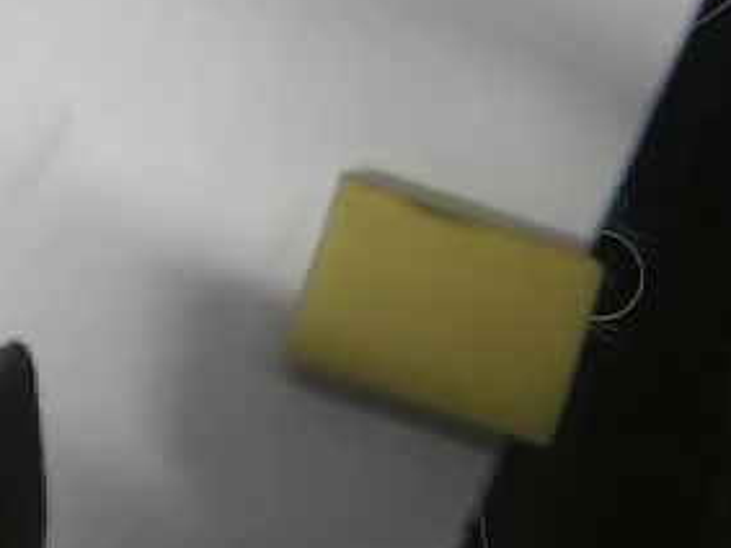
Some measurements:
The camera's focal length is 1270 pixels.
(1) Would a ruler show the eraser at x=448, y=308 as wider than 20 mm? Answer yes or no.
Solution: Yes.
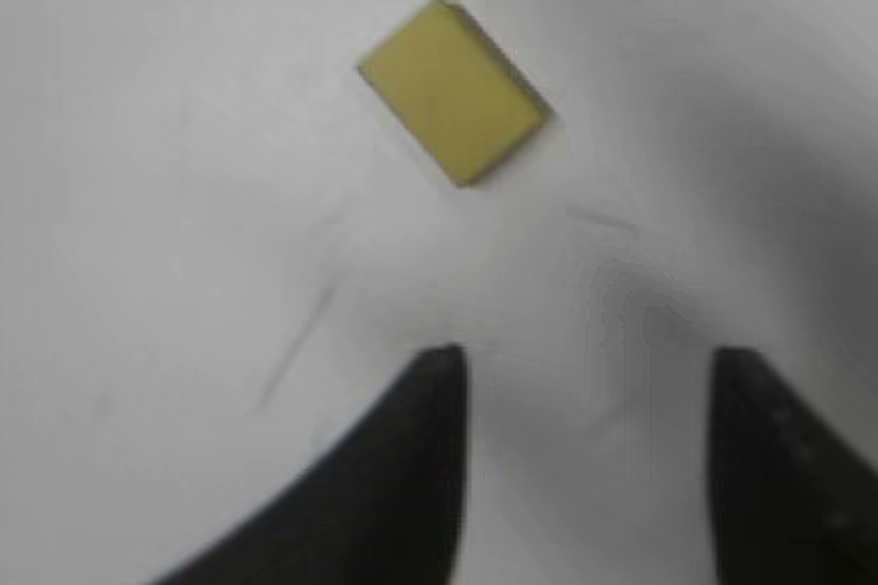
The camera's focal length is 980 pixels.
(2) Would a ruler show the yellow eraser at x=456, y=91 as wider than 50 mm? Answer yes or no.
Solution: No.
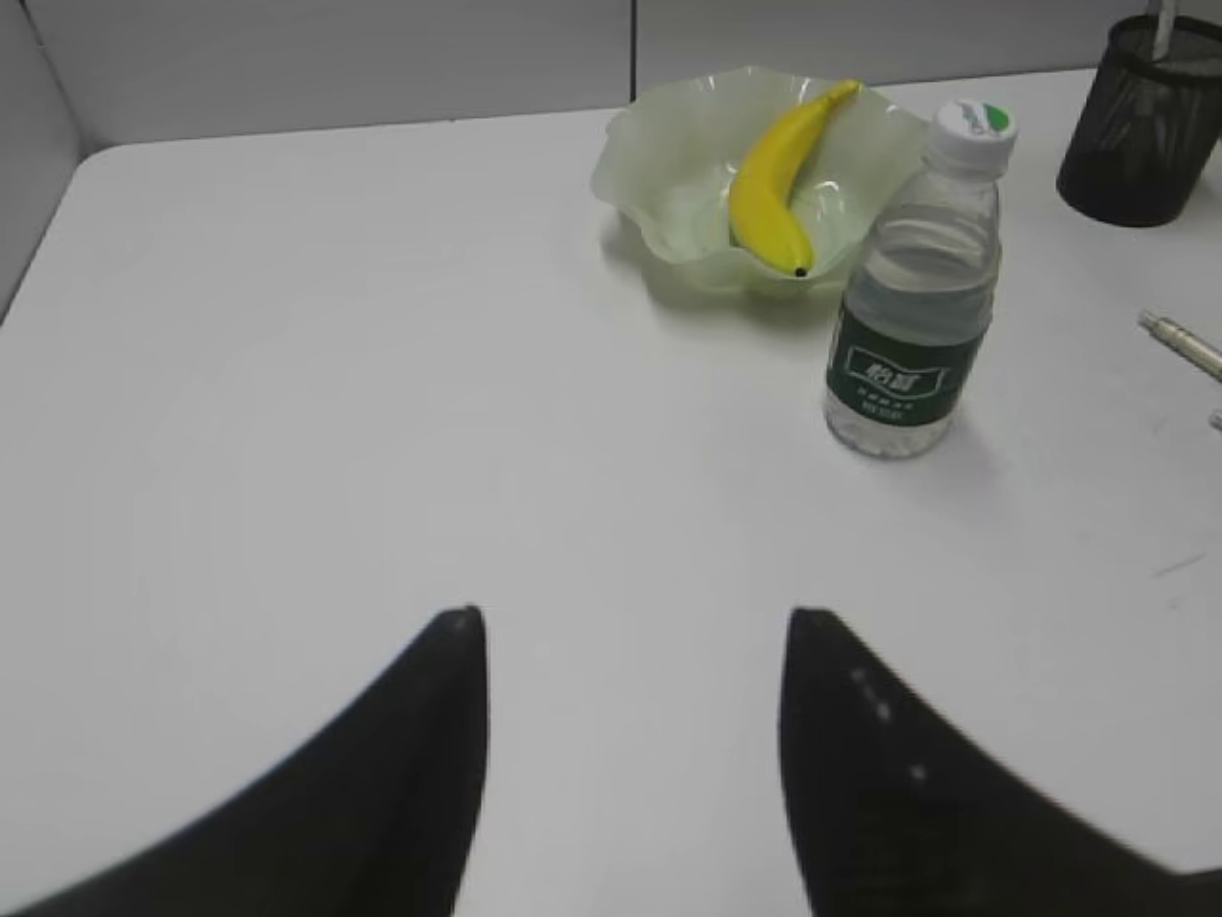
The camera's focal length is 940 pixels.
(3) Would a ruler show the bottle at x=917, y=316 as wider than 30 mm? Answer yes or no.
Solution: Yes.
